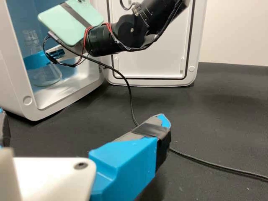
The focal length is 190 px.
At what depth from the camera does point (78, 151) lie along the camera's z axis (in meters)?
0.31

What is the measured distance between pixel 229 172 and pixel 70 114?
32.4 centimetres

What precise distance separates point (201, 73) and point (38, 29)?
53.3cm

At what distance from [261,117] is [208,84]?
7.21 inches

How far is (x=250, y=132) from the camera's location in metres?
0.34

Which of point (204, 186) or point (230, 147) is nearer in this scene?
point (204, 186)

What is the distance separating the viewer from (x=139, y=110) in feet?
1.40

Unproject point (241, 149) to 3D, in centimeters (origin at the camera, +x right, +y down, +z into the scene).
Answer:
(17.3, 7.7, 30.5)

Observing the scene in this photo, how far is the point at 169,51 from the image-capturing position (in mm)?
504

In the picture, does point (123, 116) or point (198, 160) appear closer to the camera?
point (198, 160)

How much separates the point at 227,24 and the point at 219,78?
0.713 feet

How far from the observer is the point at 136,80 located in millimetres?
548

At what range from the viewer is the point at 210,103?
44.2 cm

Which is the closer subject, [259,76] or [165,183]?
[165,183]

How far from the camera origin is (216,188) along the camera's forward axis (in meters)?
0.24

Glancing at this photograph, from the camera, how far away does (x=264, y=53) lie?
651mm

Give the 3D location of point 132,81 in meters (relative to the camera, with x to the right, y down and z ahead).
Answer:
(-0.002, -0.057, 0.552)
